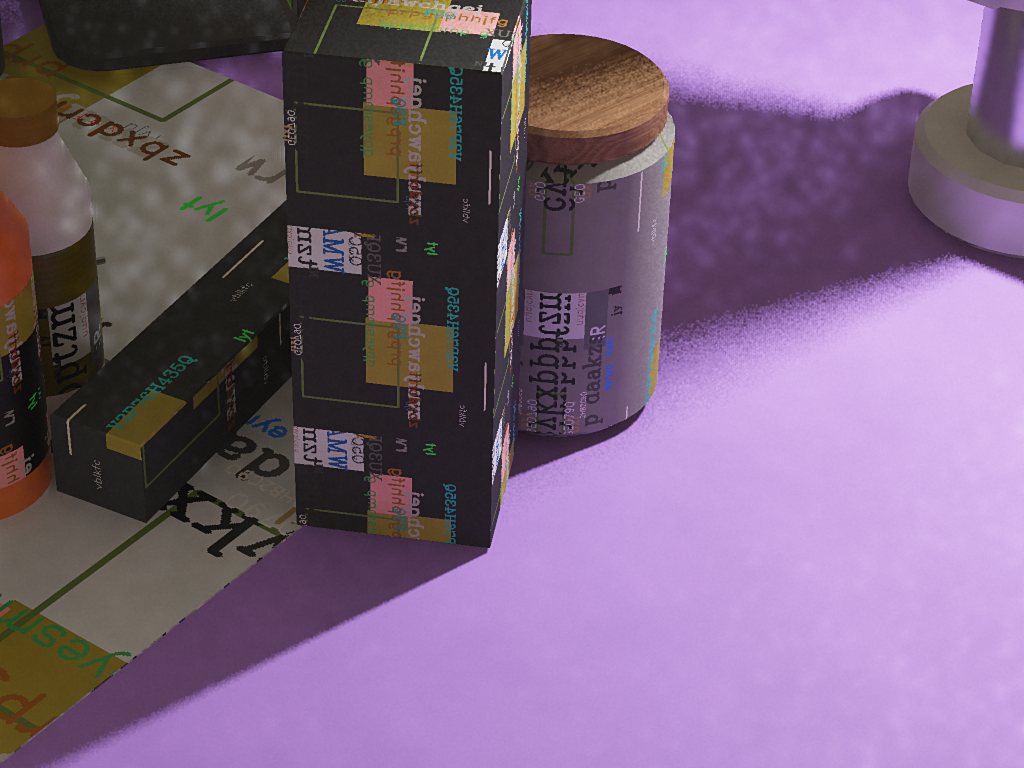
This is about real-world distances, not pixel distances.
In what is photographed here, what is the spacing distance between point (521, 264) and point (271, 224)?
0.512ft

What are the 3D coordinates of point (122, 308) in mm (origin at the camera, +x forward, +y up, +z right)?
(1133, 32, -167)

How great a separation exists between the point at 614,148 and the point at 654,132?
21mm

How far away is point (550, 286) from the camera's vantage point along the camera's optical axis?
1.017 meters

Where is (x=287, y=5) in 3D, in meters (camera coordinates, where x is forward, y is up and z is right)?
(1.106, 0.159, -0.094)

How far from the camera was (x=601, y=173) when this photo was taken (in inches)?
39.03

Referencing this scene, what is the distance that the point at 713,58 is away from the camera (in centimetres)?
132.2

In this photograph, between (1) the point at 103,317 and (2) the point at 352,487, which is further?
(1) the point at 103,317

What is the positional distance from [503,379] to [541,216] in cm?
6.4

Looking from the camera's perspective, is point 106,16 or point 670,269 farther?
point 106,16

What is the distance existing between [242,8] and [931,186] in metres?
0.368

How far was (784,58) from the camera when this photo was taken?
1.324m

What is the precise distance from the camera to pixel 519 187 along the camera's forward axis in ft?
3.186

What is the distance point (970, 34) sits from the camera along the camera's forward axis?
1349mm

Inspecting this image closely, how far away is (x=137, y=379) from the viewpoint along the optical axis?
1.028m

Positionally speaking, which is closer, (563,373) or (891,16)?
(563,373)

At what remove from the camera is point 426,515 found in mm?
1005
